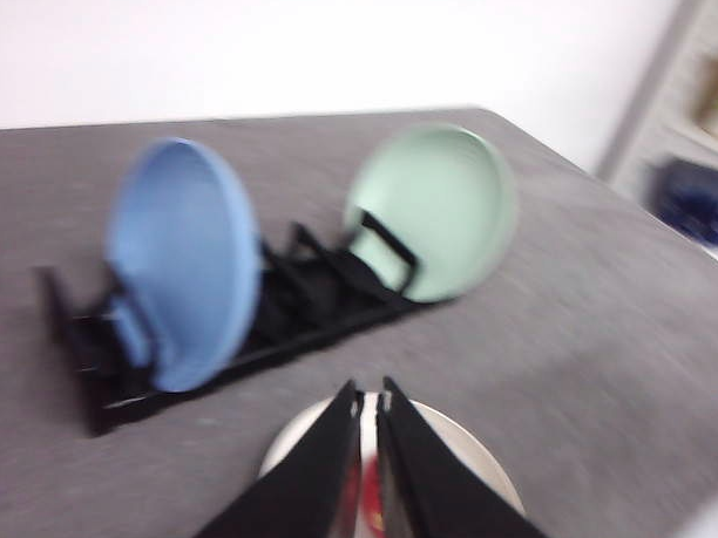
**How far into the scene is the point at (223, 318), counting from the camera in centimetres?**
Roughly 40 cm.

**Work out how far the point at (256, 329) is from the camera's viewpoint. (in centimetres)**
Roughly 52 cm.

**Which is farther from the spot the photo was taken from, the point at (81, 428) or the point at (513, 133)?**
The point at (513, 133).

